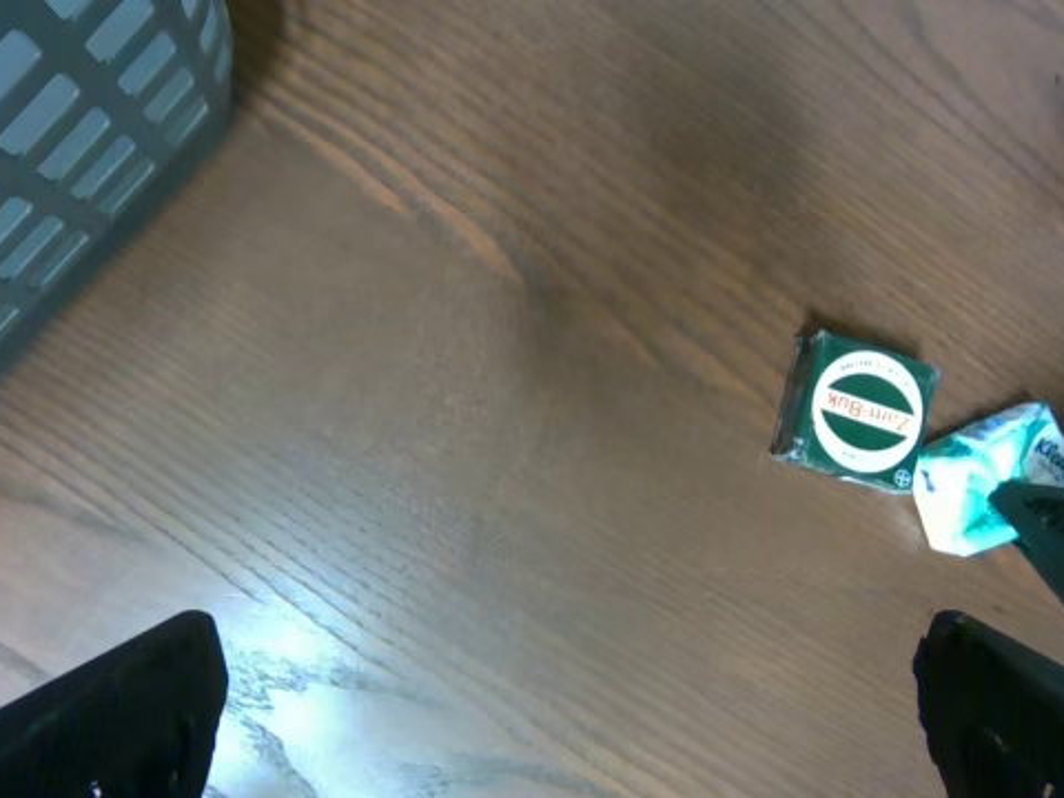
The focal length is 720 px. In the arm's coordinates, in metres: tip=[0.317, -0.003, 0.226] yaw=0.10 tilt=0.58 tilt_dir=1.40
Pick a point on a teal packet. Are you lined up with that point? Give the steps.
Teal packet: at (1014, 446)
Going straight down, the gripper lands at: (469, 526)
Gap right in the image ≈ 0.252 m
Gap up in the image ≈ 0.040 m
Image right, in the arm's axes = (cos(yaw), sin(yaw)) = (cos(0.10), sin(0.10)) = (0.995, 0.100)
Image up, in the arm's axes = (-sin(yaw), cos(yaw)) = (-0.100, 0.995)
Move = gap right · image right + gap up · image up = 0.252 · (0.995, 0.100) + 0.040 · (-0.100, 0.995) = (0.247, 0.065) m
Target = tip + move = (0.317, -0.003) + (0.247, 0.065) = (0.564, 0.062) m
Distance to move = √(0.247² + 0.065²) = 0.255 m
Lined up (within 0.02 m)? 0.255 ≥ 0.02, so no
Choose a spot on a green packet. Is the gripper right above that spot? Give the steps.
Green packet: at (861, 389)
Going straight down, the gripper lands at: (469, 526)
Gap right in the image ≈ 0.176 m
Gap up in the image ≈ 0.066 m
Image right, in the arm's axes = (cos(yaw), sin(yaw)) = (cos(0.10), sin(0.10)) = (0.995, 0.100)
Image up, in the arm's axes = (-sin(yaw), cos(yaw)) = (-0.100, 0.995)
Move = gap right · image right + gap up · image up = 0.176 · (0.995, 0.100) + 0.066 · (-0.100, 0.995) = (0.169, 0.083) m
Target = tip + move = (0.317, -0.003) + (0.169, 0.083) = (0.486, 0.080) m
Distance to move = √(0.169² + 0.083²) = 0.188 m
Lined up (within 0.02 m)? 0.188 ≥ 0.02, so no
